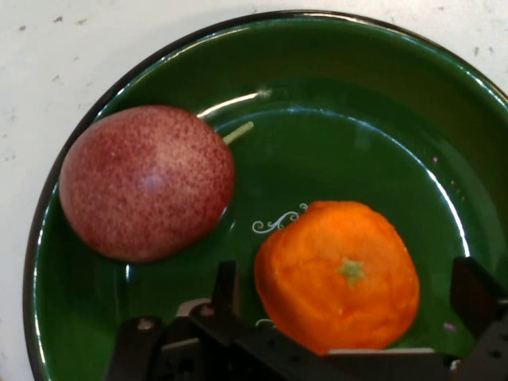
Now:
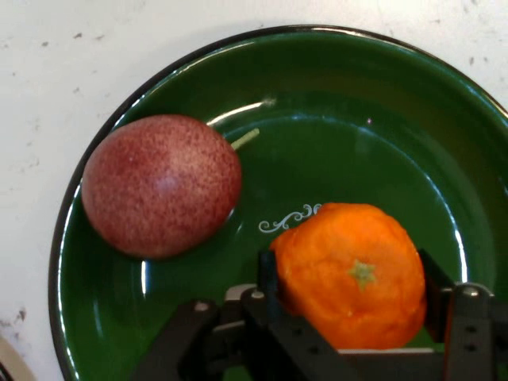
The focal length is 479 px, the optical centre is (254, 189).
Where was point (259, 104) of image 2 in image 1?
[254, 95]
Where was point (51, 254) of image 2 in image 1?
[26, 259]
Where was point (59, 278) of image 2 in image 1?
[34, 284]
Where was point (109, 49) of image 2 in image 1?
[92, 34]
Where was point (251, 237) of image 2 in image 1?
[243, 238]
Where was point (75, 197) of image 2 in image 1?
[52, 195]
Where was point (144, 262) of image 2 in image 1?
[128, 265]
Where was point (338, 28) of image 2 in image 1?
[338, 14]
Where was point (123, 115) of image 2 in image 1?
[106, 105]
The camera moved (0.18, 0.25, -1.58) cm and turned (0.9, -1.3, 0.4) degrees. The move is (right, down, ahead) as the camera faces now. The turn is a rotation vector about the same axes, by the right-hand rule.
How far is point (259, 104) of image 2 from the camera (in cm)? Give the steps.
Match in image 1: (254, 95)
Lens distortion: small
Corrected for the turn = (254, 95) rotated by (-0.9, 1.3, -0.4) degrees = (264, 103)
Disparity in x = 264 - 259 = 5 px, too small to triangulate
Depth ~ 25.2 cm
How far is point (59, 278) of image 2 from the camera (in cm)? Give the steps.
Match in image 1: (34, 284)
Lens distortion: small
Corrected for the turn = (34, 284) rotated by (-0.9, 1.3, -0.4) degrees = (47, 292)
Disparity in y = 292 - 278 = 14 px
Pixels from centre = 292 - 189 = 103 px
Depth = (focal length * move down - pixels from centre * move ahead) / disparity = (479 * 0.25 - 103 * (-1.58)) / 14 = (119.75 - (-162.74)) / 14 = 282.49 / 14 = 20.2 cm
